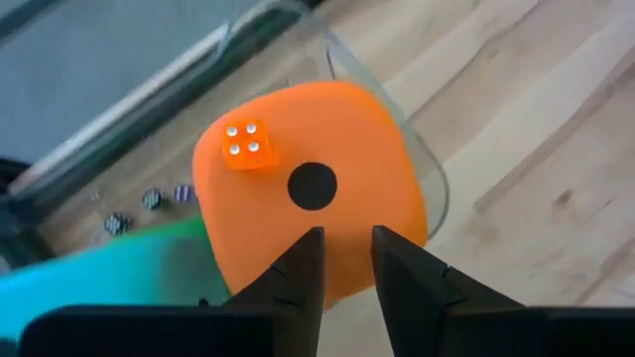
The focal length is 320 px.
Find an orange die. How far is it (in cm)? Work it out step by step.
Location: (247, 145)
Endpoints: (243, 119), (250, 169)
Size in pixels = √((250 − 243)² + (169 − 119)²) = 50 px
True size ≈ 1.7 cm
Distance from the camera = focal length × true size ÷ size in pixels = 320 × 1.7 ÷ 50 = 10.9 cm
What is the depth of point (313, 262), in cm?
7.7
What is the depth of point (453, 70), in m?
0.292
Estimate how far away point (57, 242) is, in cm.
27.0
